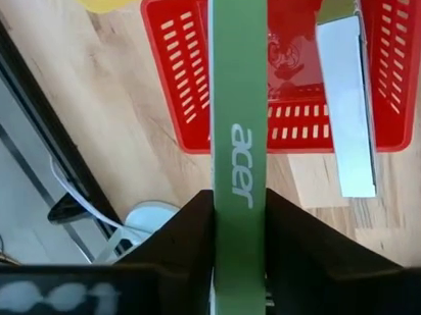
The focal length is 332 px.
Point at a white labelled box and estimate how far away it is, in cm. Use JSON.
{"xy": [349, 94], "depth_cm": 12.9}
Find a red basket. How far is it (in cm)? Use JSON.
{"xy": [288, 124], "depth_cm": 24.2}
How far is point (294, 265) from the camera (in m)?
0.070
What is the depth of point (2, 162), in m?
1.874
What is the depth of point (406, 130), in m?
0.192
